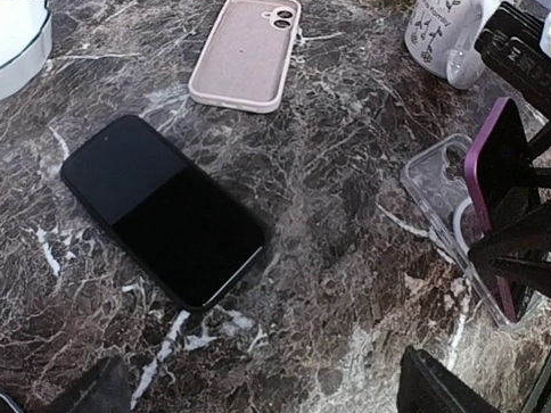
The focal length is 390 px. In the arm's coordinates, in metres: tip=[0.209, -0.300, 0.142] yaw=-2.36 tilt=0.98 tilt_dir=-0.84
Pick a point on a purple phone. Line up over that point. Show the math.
Purple phone: pixel (496, 157)
Going straight down, the gripper lands at: (250, 385)
Offset right in the picture ≈ 0.133 m
Offset up in the picture ≈ 0.101 m
Picture right, in the arm's axes = (cos(yaw), sin(yaw)) = (cos(-2.36), sin(-2.36)) = (-0.710, -0.704)
Picture up, in the arm's axes = (-sin(yaw), cos(yaw)) = (0.704, -0.710)
Move = offset right × picture right + offset up × picture up = 0.133 × (-0.710, -0.704) + 0.101 × (0.704, -0.710) = (-0.023, -0.165) m
Target = tip + move = (0.209, -0.300) + (-0.023, -0.165) = (0.186, -0.465) m
Distance to move = √((-0.023)² + (-0.165)²) = 0.167 m
Lined up before moving (within 0.02 m)? 0.167 ≥ 0.02, so no
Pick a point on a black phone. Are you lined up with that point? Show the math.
Black phone: pixel (188, 232)
Going straight down, the gripper lands at: (250, 385)
Offset right in the picture ≈ -0.039 m
Offset up in the picture ≈ 0.093 m
Picture right, in the arm's axes = (cos(yaw), sin(yaw)) = (cos(-2.36), sin(-2.36)) = (-0.710, -0.704)
Picture up, in the arm's axes = (-sin(yaw), cos(yaw)) = (0.704, -0.710)
Move = offset right × picture right + offset up × picture up = -0.039 × (-0.710, -0.704) + 0.093 × (0.704, -0.710) = (0.093, -0.039) m
Target = tip + move = (0.209, -0.300) + (0.093, -0.039) = (0.302, -0.339) m
Distance to move = √(0.093² + (-0.039)²) = 0.101 m
Lined up (within 0.02 m)? 0.101 ≥ 0.02, so no
